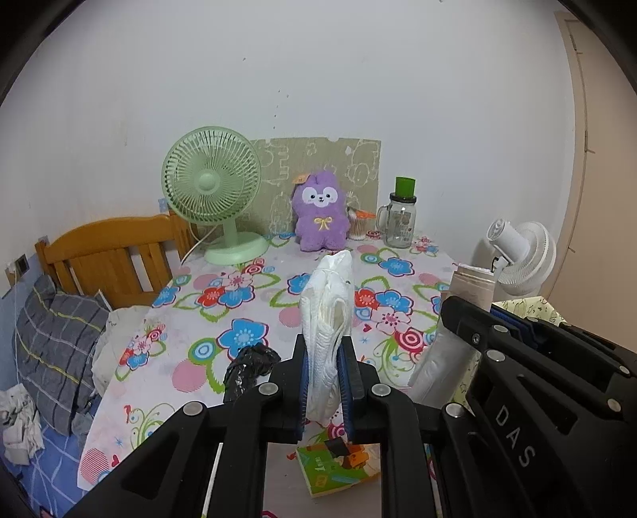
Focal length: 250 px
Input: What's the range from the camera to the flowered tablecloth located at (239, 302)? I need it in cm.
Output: It's 43.6 centimetres away.
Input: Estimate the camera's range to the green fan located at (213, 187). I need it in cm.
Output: Depth: 42.3 centimetres.
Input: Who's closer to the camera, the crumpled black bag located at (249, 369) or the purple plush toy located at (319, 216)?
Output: The crumpled black bag, it seems.
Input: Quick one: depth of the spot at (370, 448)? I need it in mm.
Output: About 194 millimetres.
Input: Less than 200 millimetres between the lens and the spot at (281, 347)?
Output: no
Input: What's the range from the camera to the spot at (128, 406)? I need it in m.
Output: 0.224 metres.
